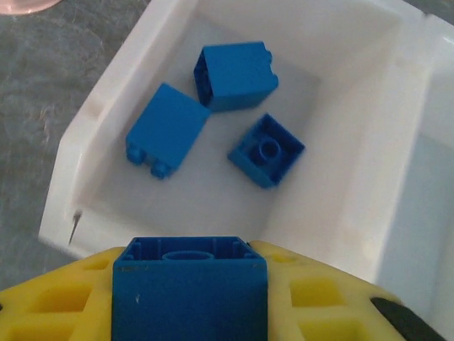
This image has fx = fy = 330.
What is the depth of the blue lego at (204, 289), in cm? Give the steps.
Actual size ≈ 3.1 cm
Edges: (113, 289), (267, 289)
Apparent size = 267 − 113 = 154 px
Depth = focal length × actual size ÷ apparent size = 330 × 3.1 ÷ 154 = 6.6 cm
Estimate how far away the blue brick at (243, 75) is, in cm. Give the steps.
Actual size ≈ 4.8 cm
Edges: (195, 80), (272, 73)
Apparent size = √((272 − 195)² + (80 − 73)²) = 77 px
Depth = focal length × actual size ÷ apparent size = 330 × 4.8 ÷ 77 = 20.6 cm
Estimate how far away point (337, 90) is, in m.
0.20
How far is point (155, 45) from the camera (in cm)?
14.4
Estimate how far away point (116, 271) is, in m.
0.07
